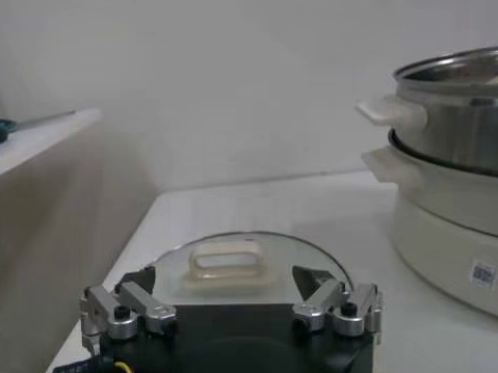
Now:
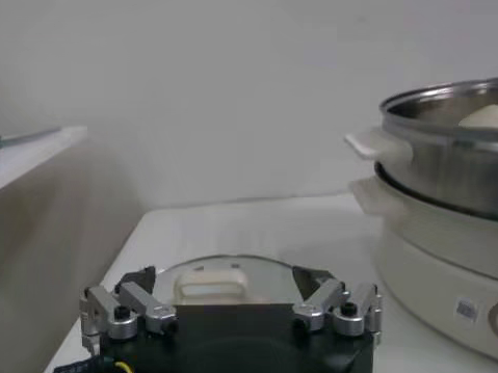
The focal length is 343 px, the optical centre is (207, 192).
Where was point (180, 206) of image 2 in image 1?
[193, 187]
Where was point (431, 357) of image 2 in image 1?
[447, 323]
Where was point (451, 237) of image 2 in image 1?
[468, 200]
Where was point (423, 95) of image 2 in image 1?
[439, 63]
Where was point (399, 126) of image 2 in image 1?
[413, 90]
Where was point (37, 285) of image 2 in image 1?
[56, 268]
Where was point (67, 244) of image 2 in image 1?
[83, 228]
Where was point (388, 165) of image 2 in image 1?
[401, 131]
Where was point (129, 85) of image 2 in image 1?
[140, 67]
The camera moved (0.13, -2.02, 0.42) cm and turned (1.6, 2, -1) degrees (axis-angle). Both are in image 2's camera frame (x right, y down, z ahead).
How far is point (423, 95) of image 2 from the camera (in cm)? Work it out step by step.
Match in image 1: (439, 63)
Lens distortion: small
Corrected for the turn = (439, 63) rotated by (-1.6, -2, 1) degrees = (422, 80)
Disparity in y = 80 - 95 = -15 px
Pixels from centre = 80 - 192 = -112 px
Depth = (focal length * move down - pixels from centre * move ahead) / disparity = (343 * (-2.02) - (-112) * 0.42) / (-15) = (-692.86 - (-47.04)) / (-15) = -645.82 / (-15) = 43.1 cm
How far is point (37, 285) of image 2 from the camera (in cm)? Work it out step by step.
Match in image 1: (56, 268)
Lens distortion: small
Corrected for the turn = (56, 268) rotated by (-1.6, -2, 1) degrees = (39, 277)
Disparity in y = 277 - 285 = -8 px, too small to triangulate
Depth by eye ≈ 85.7 cm
